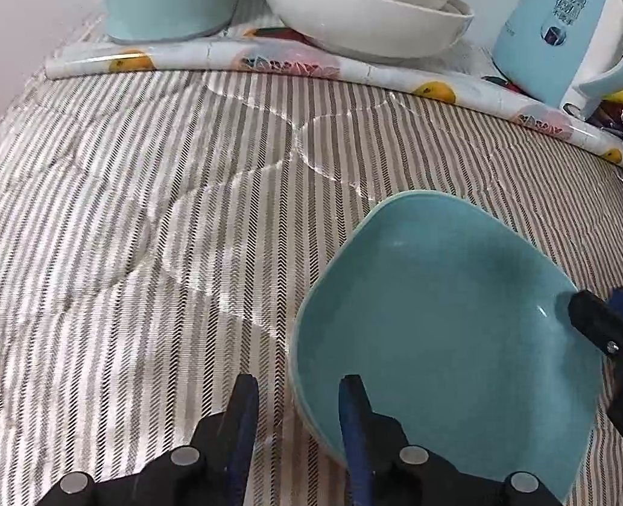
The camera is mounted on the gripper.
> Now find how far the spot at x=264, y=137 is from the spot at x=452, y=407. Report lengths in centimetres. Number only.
19.2
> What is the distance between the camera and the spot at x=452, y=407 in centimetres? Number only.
15.2
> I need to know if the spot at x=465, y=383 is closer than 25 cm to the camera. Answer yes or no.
yes
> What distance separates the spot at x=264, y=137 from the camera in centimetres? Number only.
23.3
